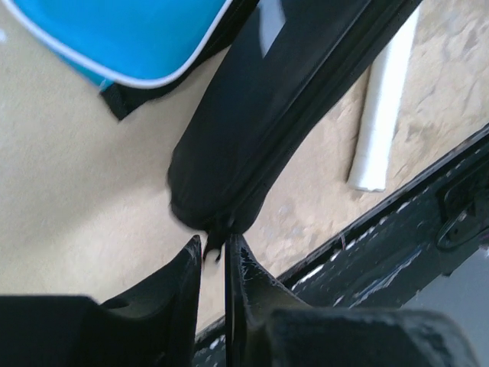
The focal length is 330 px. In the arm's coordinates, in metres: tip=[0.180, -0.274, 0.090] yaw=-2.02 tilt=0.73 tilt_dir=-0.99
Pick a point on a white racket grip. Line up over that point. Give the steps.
White racket grip: pixel (382, 114)
Where the gripper would land: (175, 199)
Gap right in the picture ≈ 0.160 m
Gap up in the picture ≈ 0.056 m
Picture right, in the arm's axes = (cos(yaw), sin(yaw)) = (cos(-2.02), sin(-2.02)) = (-0.434, -0.901)
Picture up, in the arm's axes = (-sin(yaw), cos(yaw)) = (0.901, -0.434)
Move = gap right × picture right + gap up × picture up = 0.160 × (-0.434, -0.901) + 0.056 × (0.901, -0.434) = (-0.019, -0.168) m
New position = tip + move = (0.180, -0.274) + (-0.019, -0.168) = (0.161, -0.442) m
Length of the move = √((-0.019)² + (-0.168)²) = 0.169 m
Already lined up (within 0.02 m)? 0.169 ≥ 0.02, so no
